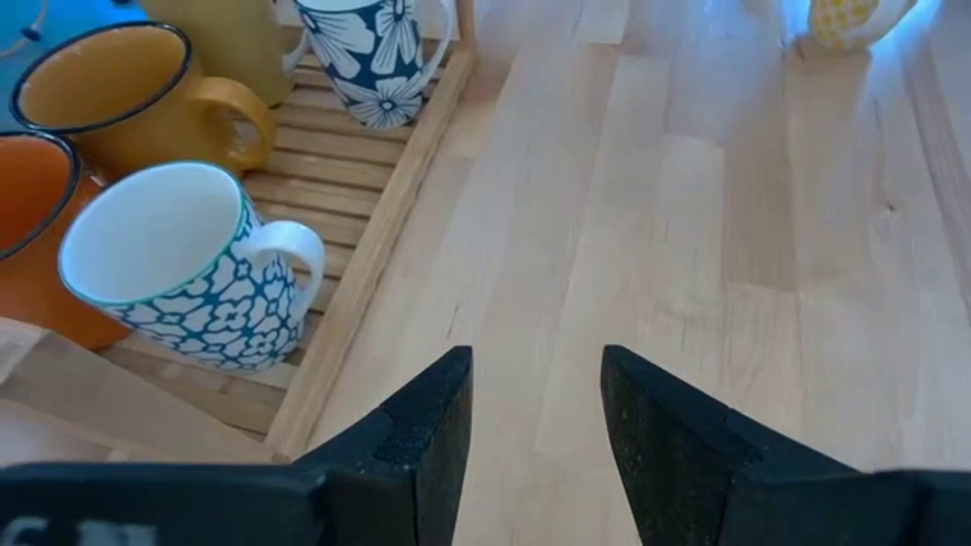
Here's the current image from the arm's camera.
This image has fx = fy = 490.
how far do I still have to push forward to be even with the amber mug at (116, 91)
A rough figure will do. Tell me briefly.
=> 271mm forward.
Find the depth of the orange mug at (52, 164). A rough figure will do. Answer in a sentence.
=> Its depth is about 278mm.
How much does the wrist need to advance for the fingertips to be even with the handle at (220, 91)? A rough figure will do. Tell me briefly.
=> 246mm from the fingertips.
Tell me the sideways offset of the amber mug at (116, 91) relative to the end effector. A rough figure will do. Tell me briefly.
=> Something like 276mm left.
gripper to the handle at (220, 91): go left or go right? Tell me briefly.
=> Looks like left.
In the image from the wrist camera, what shift lines the gripper up on the orange mug at (52, 164)? A rough figure will do. Tell me briefly.
=> 261mm left and 22mm up, roughly.
